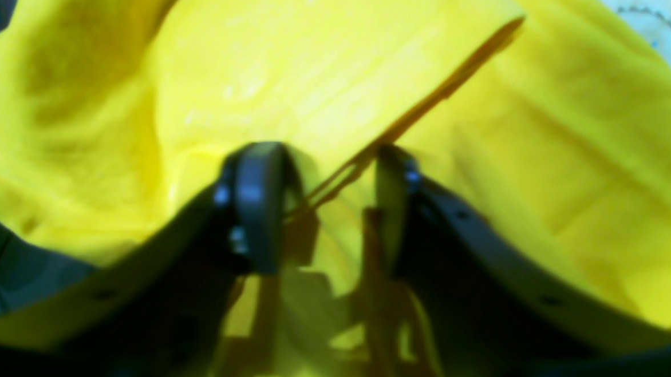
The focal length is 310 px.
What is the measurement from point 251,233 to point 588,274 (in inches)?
4.22

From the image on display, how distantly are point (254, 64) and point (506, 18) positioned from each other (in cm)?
9.5

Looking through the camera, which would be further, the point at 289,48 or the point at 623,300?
the point at 289,48

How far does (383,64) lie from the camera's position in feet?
0.393

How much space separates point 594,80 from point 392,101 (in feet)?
0.208

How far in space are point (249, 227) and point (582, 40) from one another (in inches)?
4.65

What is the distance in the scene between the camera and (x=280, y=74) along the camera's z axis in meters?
0.129

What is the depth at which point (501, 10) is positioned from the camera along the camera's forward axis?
0.104m

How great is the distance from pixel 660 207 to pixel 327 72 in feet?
0.385

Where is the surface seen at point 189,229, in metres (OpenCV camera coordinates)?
(-0.035, 0.010, 0.074)

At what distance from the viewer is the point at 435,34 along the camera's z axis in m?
0.114

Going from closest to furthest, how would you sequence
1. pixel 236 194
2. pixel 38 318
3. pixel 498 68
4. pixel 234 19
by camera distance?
1. pixel 38 318
2. pixel 236 194
3. pixel 498 68
4. pixel 234 19

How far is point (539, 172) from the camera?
108mm

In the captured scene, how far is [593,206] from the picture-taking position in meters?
0.103

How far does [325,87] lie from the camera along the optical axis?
0.406ft

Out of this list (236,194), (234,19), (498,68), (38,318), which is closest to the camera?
(38,318)

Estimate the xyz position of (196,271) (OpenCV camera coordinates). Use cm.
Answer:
(-3.2, 1.9, 7.2)

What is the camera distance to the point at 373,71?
12.1 centimetres

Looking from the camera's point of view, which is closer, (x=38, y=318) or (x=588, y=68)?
(x=38, y=318)

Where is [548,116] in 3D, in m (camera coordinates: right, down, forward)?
(0.070, -0.024, 0.105)

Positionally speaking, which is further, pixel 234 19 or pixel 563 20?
pixel 234 19

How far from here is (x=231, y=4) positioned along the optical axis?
135 millimetres
